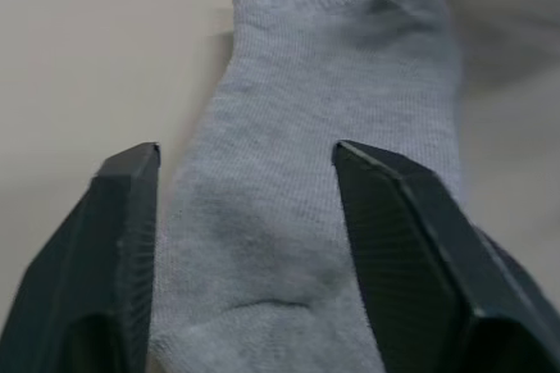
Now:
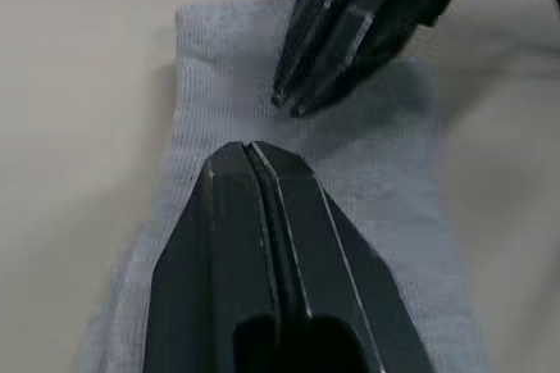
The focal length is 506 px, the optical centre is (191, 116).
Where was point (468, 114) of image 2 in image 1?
[551, 78]
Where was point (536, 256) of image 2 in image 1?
out of view
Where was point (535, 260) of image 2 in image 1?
out of view
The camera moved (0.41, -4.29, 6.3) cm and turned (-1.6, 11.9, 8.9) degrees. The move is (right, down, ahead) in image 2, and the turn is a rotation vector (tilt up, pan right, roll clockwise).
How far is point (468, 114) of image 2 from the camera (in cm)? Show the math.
In image 1: (551, 78)
Lens distortion: too large to triangulate
Estimated depth ≈ 18.1 cm
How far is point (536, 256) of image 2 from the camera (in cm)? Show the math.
In image 1: out of view, so can't triangulate
Estimated depth ≈ 14.3 cm
